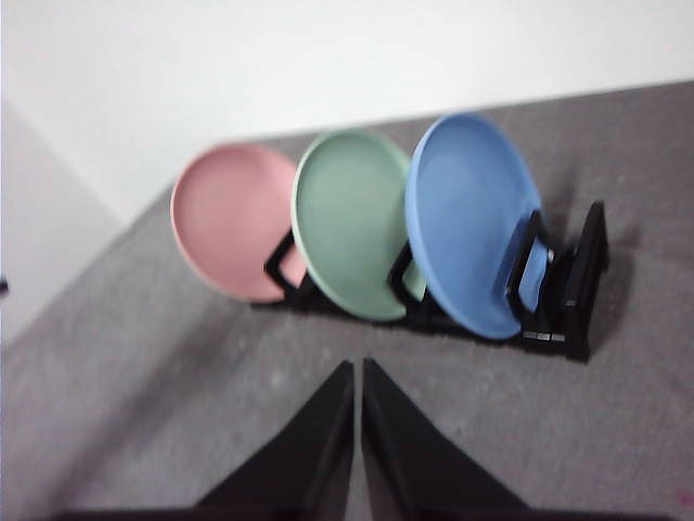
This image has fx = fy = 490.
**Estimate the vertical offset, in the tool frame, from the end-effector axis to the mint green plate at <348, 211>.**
You'd move 0.06 m down.

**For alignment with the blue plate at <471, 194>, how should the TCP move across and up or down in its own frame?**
The gripper should go 0.11 m right and 0.04 m down.

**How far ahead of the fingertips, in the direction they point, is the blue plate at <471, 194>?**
Around 0.34 m forward.

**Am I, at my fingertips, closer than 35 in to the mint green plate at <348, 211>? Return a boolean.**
true

